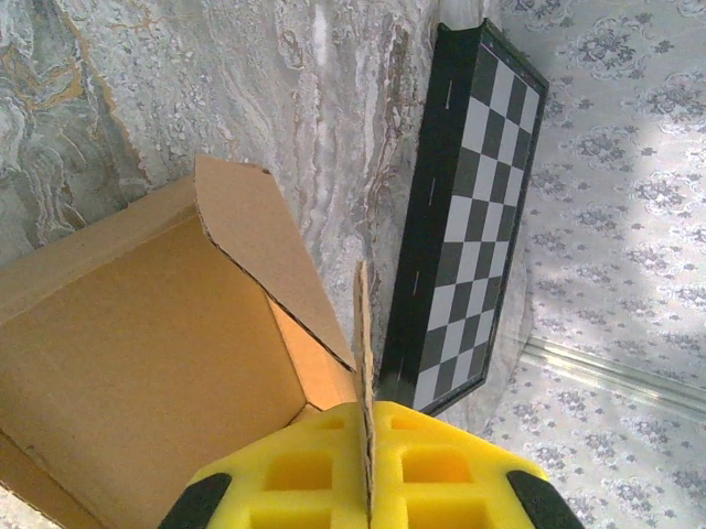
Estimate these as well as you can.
Prompt: How far back from the lens is the checkered board seen at (469,220)?
Response: about 39.4cm

Prompt: Roughly how much farther back than pixel (196,405) is pixel (585,369)?
Response: about 58.4cm

Prompt: Taking 20cm as the threshold, is pixel (237,358) beyond it from the camera?
Response: yep

Prompt: Estimate the distance from the camera to pixel (385,30).
Response: about 30.9cm

Prompt: Give me the depth of pixel (64,187).
Response: about 17.7cm

Prompt: Does pixel (631,330) lie farther from the camera than pixel (6,149)?
Response: yep

